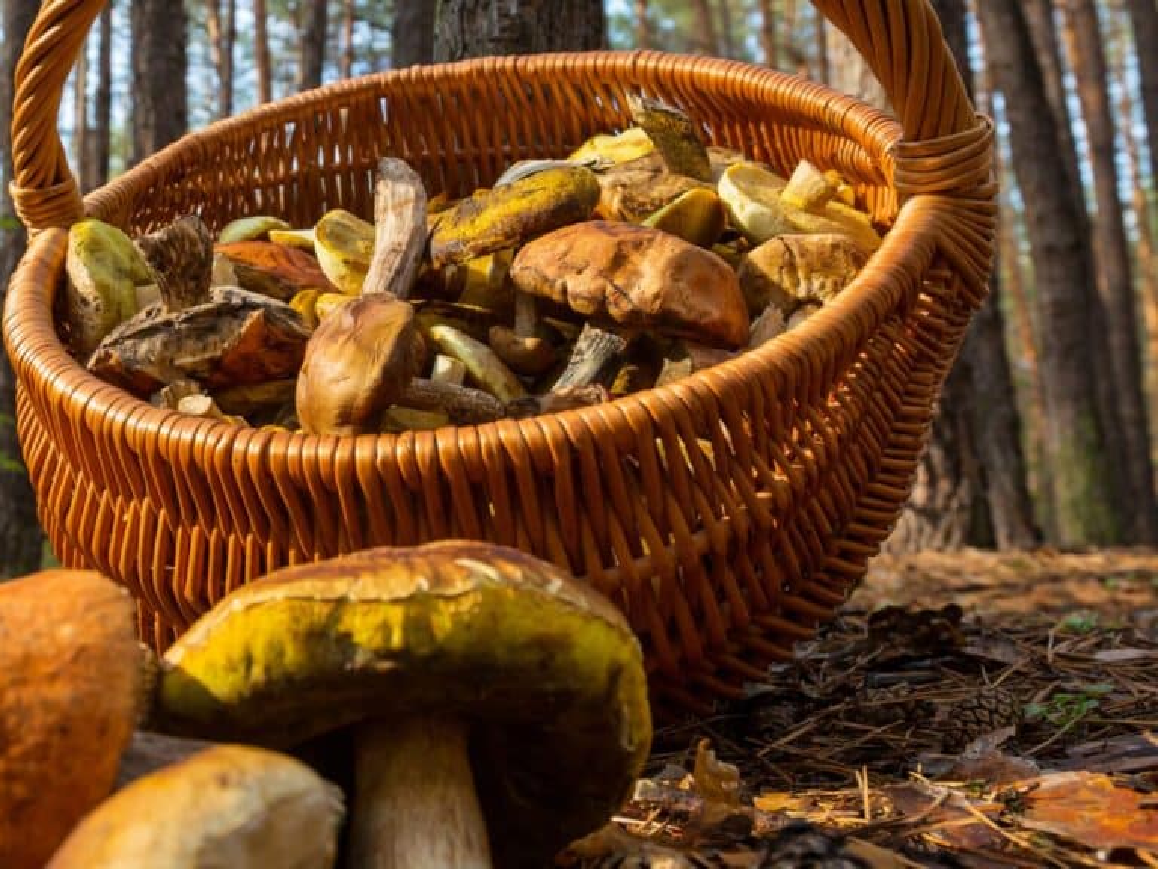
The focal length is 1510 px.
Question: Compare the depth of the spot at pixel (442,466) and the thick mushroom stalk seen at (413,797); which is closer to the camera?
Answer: The thick mushroom stalk seen at (413,797) is in front.

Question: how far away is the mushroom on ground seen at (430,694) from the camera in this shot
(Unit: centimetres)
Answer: 39.4 centimetres, roughly.

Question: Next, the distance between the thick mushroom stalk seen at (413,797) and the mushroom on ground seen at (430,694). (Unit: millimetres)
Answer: approx 29 millimetres

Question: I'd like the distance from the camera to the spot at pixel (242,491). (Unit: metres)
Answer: The spot at pixel (242,491) sits about 0.503 metres away.

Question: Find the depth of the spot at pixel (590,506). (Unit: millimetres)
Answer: 495 millimetres or so.

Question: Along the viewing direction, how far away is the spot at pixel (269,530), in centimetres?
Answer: Close to 51.5 centimetres.

